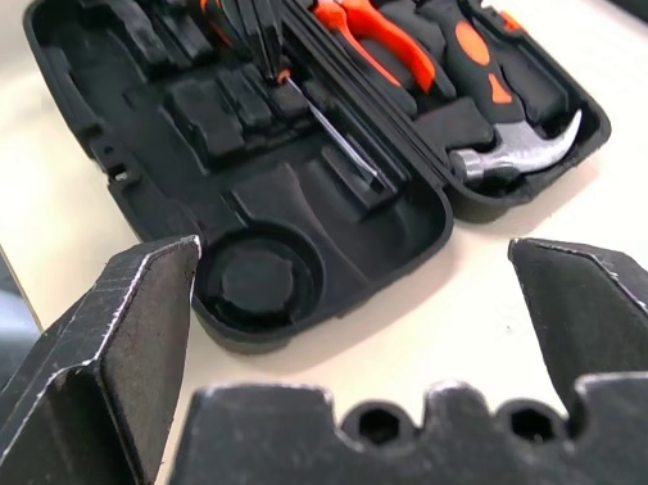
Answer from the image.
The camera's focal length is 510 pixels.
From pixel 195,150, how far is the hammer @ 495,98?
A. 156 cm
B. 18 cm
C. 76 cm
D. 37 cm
B. 18 cm
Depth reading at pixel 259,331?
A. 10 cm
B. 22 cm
B. 22 cm
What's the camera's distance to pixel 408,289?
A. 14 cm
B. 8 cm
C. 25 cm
C. 25 cm
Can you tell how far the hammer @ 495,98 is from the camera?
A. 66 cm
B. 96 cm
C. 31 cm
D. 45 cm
C. 31 cm
